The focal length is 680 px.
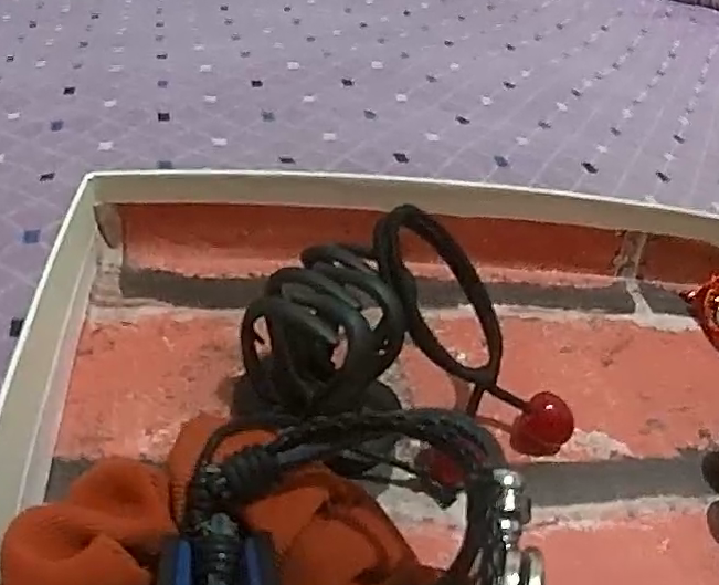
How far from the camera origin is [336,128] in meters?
0.337

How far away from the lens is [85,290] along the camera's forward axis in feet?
0.665

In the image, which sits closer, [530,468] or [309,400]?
[309,400]

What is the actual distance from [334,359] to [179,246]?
0.095 metres

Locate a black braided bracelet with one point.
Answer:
(389, 468)

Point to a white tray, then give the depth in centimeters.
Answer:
(2, 446), 13.0 centimeters

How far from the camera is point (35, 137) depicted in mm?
305

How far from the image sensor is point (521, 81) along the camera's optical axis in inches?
17.37

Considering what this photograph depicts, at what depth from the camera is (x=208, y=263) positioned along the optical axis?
23.4 centimetres

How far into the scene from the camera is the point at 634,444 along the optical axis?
0.198 m

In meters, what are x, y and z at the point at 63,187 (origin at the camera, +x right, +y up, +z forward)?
(-0.123, 0.047, 0.268)

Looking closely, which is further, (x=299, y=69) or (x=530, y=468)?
(x=299, y=69)

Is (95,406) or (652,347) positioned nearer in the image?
(95,406)

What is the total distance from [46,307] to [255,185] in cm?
8.6

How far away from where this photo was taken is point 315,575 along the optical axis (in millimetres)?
123

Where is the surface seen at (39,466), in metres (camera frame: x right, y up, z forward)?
(-0.078, -0.042, 0.150)

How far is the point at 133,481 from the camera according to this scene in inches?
4.63

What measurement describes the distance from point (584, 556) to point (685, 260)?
0.508 feet

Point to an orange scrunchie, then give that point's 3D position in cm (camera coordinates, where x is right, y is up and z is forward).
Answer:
[91,545], at (-4.3, -4.1, 9.8)

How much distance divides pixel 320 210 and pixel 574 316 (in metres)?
0.100
